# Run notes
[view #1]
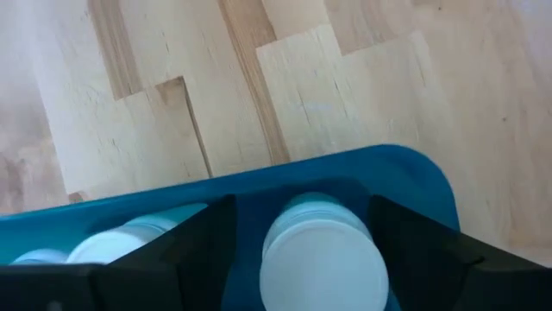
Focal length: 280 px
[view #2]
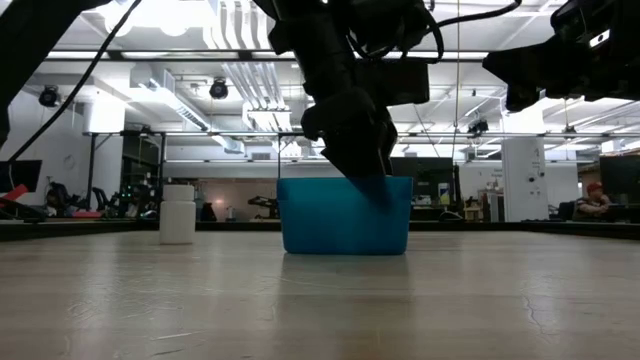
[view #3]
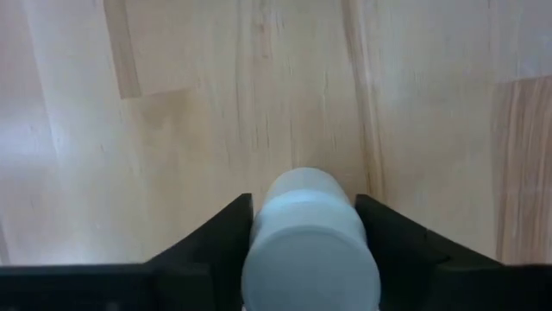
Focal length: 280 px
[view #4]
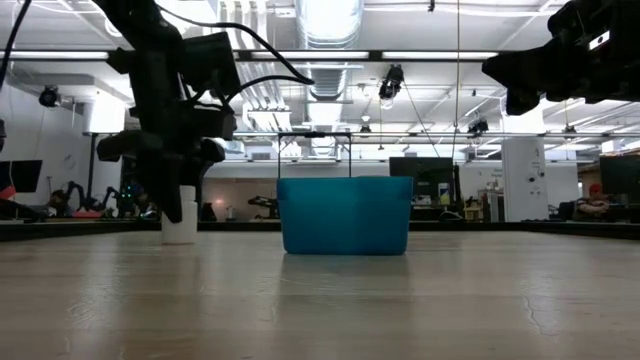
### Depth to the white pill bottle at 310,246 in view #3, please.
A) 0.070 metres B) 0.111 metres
A)

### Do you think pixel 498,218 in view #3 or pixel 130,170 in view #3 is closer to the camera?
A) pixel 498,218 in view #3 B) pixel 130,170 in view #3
A)

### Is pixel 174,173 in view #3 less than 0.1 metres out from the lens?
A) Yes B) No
B)

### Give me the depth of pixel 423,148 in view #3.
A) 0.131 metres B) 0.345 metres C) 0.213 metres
A)

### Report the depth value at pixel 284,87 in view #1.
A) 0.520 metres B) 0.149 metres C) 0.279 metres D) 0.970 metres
B)

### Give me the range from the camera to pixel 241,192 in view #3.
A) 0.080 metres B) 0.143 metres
B)

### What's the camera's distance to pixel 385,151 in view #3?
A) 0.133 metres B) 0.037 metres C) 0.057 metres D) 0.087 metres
A)

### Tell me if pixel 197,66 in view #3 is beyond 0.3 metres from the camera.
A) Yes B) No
B)

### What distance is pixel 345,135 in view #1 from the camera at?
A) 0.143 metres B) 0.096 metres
A)

